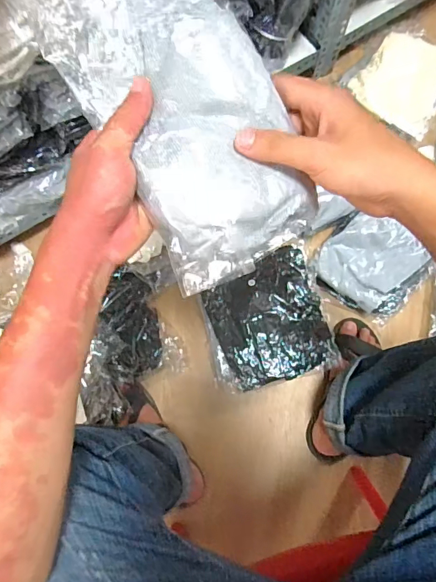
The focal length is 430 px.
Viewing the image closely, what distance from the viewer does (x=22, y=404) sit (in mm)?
283

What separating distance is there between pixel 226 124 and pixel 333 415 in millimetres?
506

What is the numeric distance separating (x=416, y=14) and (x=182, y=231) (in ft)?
3.452

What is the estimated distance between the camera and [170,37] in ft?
1.014

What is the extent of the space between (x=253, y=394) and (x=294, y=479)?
167 mm

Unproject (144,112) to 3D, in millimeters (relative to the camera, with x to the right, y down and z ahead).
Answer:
(-53, -129, 312)

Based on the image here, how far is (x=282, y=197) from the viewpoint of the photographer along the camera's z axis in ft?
1.073

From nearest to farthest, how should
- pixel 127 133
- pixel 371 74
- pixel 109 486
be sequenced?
pixel 127 133 < pixel 109 486 < pixel 371 74

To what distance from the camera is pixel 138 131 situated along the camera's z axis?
31.0 centimetres

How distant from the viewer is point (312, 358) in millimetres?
743

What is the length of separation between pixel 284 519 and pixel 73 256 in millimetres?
666

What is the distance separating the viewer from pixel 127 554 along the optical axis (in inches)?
13.39

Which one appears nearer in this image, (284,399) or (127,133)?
(127,133)

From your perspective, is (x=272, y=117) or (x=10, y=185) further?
(x=10, y=185)

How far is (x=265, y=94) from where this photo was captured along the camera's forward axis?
1.055 ft

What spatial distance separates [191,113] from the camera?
1.046 ft

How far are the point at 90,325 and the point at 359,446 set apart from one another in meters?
0.455

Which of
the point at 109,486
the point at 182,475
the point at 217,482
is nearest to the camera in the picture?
the point at 109,486

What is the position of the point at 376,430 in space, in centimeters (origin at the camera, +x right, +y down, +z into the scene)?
(20.7, 18.2, 55.5)

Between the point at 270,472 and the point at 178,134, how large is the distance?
66.0 centimetres

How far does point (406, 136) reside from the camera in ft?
2.980

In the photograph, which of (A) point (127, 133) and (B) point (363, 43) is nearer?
(A) point (127, 133)

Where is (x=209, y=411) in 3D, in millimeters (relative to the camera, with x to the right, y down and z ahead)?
(-16, 231, 819)
